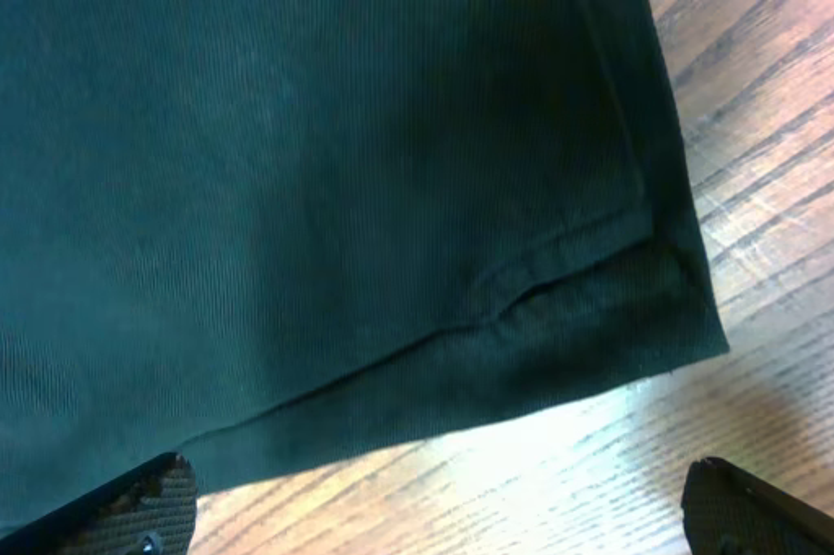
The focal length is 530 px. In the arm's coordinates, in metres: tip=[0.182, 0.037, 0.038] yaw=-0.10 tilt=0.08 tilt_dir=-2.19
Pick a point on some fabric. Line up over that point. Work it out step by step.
Fabric: pixel (310, 235)
Spot straight below the gripper: (446, 334)
Error right in the picture ≈ -0.033 m
Error up in the picture ≈ 0.027 m
Picture right, in the arm's axes = (cos(yaw), sin(yaw)) = (cos(-0.10), sin(-0.10)) = (0.995, -0.100)
Picture up, in the arm's axes = (-sin(yaw), cos(yaw)) = (0.100, 0.995)
Move = error right * picture right + error up * picture up = -0.033 * (0.995, -0.100) + 0.027 * (0.100, 0.995) = (-0.030, 0.030) m
Target = tip + move = (0.182, 0.037) + (-0.030, 0.030) = (0.152, 0.067) m
Length of the move = sqrt((-0.030)^2 + 0.030^2) = 0.042 m
Lined up already (within 0.02 m)? 0.042 >= 0.02, so no
